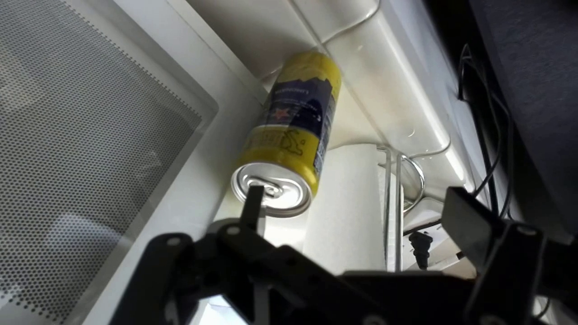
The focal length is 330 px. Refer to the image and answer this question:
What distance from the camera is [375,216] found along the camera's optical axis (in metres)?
0.281

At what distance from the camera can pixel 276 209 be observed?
22.2 cm

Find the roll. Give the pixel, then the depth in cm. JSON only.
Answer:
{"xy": [347, 212], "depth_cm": 29.4}

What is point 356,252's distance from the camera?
262mm

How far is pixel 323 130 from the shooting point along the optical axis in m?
0.228

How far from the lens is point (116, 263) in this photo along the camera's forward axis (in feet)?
0.546

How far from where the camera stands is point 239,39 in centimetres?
30.1

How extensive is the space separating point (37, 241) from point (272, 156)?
12.0 cm

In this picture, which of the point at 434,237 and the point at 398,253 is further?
the point at 434,237

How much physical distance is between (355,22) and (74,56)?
199 mm

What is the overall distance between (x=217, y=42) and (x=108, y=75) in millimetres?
97

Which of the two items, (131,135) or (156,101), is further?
(156,101)

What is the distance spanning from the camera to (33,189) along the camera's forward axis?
0.161 meters

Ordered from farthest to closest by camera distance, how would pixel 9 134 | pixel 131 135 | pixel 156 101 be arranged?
pixel 156 101, pixel 131 135, pixel 9 134

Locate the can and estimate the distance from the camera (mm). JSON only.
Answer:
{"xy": [296, 106], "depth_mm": 226}

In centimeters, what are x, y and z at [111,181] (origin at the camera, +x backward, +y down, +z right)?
(-19.0, 1.0, -10.3)

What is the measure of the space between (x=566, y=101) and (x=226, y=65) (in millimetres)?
586

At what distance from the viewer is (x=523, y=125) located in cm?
60.1

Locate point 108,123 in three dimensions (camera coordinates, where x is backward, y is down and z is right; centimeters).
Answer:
(-20.1, -2.5, -11.1)
